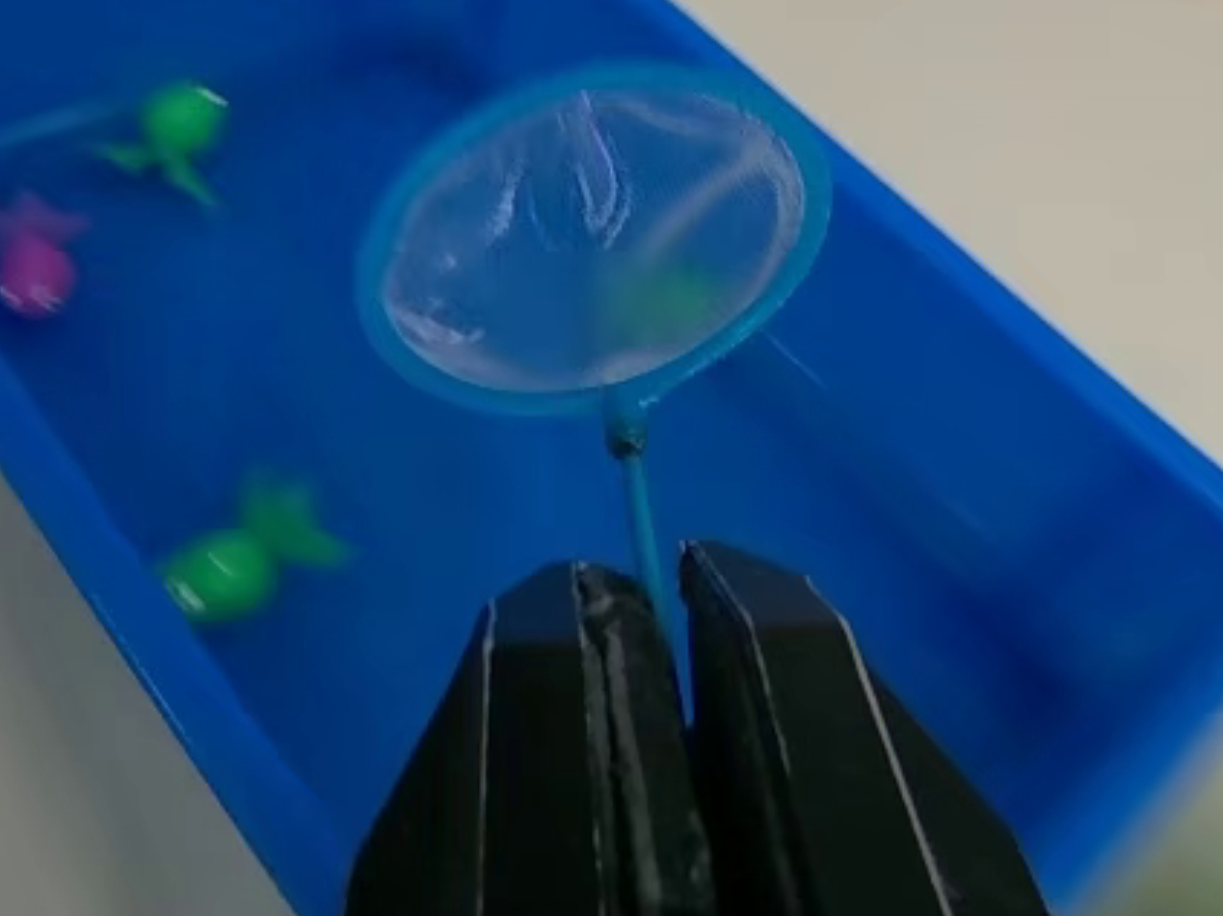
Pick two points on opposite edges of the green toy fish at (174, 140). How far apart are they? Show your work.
True span ≈ 2.5 cm
Edges: (160, 173), (199, 86)
Span in the image = sqrt((199 - 160)^2 + (173 - 86)^2) = 95 px
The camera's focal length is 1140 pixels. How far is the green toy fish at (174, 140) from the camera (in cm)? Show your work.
Depth = focal length * true span / span in the image = 1140 * 2.5 / 95 = 30.0 cm
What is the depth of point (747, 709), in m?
0.069
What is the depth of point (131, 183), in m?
0.297
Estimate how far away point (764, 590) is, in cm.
8.0
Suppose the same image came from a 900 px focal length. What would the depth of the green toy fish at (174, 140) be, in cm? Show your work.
Depth = focal length * true span / span in the image = 900 * 2.5 / 95 = 23.7 cm
